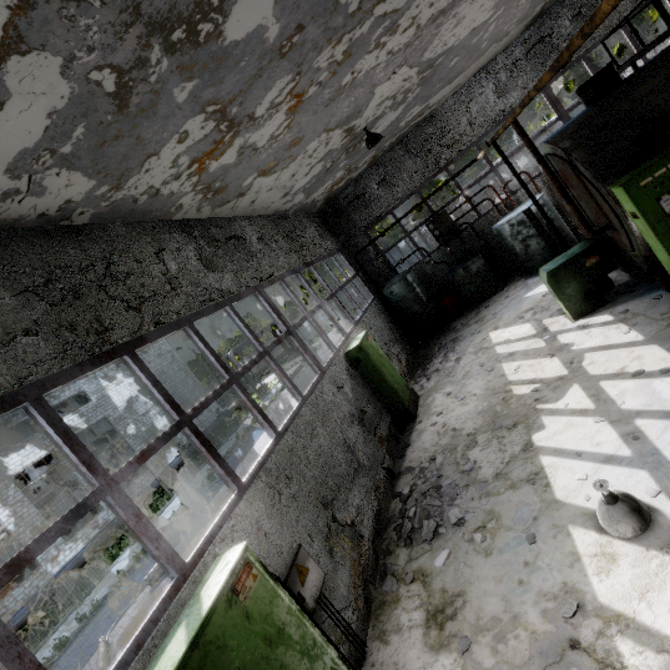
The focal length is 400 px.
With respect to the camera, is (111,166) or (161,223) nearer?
(111,166)

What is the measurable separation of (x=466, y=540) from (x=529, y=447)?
1.88 m

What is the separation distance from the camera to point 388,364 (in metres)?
11.2

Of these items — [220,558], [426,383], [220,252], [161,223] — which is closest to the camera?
[220,558]

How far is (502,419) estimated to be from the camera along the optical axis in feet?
25.6

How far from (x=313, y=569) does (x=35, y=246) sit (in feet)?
17.6

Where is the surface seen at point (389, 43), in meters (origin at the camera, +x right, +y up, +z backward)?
(1.00, 5.33, -7.18)

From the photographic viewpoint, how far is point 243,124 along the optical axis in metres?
6.20

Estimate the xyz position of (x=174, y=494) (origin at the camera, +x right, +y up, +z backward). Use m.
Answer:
(-9.80, -9.68, -24.40)

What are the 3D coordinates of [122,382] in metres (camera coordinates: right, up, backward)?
(-17.57, -3.89, -32.98)

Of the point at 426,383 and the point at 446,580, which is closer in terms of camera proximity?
the point at 446,580

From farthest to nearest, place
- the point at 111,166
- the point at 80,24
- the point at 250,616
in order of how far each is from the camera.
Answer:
1. the point at 111,166
2. the point at 250,616
3. the point at 80,24

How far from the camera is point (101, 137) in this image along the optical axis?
4363 millimetres

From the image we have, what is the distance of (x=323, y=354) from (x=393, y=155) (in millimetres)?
20939

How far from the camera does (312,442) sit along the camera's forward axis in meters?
7.06

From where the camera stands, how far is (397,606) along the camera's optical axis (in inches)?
221

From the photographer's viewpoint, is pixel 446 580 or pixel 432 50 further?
pixel 432 50

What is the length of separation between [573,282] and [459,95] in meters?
9.34

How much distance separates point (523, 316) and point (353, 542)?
26.8 ft

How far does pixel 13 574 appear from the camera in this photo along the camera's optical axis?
3.05 m

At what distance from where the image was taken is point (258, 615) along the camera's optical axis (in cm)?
390

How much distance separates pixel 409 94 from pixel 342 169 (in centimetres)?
310

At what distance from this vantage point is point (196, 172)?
6543mm
